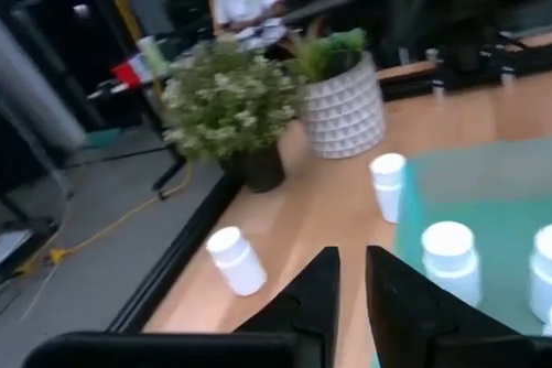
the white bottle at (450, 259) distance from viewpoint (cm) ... 26.7
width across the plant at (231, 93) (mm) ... 163
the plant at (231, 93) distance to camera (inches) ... 16.7
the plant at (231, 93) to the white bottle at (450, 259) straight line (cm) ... 30.9
